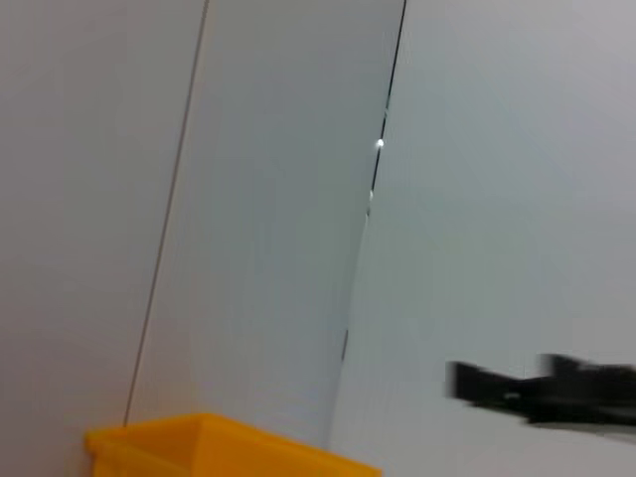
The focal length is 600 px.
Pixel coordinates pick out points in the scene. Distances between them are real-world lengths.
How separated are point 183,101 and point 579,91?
1.655ft

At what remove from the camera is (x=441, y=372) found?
789 mm

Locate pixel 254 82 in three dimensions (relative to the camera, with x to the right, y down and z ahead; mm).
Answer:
(-53, -151, 578)

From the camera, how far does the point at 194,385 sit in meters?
0.564

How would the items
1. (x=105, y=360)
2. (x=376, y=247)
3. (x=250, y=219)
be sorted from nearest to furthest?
(x=105, y=360)
(x=250, y=219)
(x=376, y=247)

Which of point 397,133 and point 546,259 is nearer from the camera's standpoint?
point 546,259

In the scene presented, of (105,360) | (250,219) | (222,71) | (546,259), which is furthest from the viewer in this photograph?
(546,259)

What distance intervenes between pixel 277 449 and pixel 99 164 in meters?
0.278

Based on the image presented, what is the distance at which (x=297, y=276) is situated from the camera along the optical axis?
709 mm

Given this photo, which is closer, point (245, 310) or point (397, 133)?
point (245, 310)

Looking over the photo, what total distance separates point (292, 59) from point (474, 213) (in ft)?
1.052

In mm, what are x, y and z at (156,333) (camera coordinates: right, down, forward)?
(-129, 77, 507)

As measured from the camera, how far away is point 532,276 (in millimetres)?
751

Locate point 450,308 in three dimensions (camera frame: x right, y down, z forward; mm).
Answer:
(182, 89, 793)

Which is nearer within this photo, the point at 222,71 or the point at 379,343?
the point at 222,71

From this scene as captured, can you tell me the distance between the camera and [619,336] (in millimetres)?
702

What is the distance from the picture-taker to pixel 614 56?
733 millimetres

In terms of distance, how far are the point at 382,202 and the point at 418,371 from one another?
0.236 metres

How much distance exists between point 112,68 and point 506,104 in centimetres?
53.1

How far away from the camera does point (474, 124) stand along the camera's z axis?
0.802 m

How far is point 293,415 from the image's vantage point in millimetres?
757

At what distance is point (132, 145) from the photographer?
455 millimetres

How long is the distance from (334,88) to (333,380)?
39.7cm
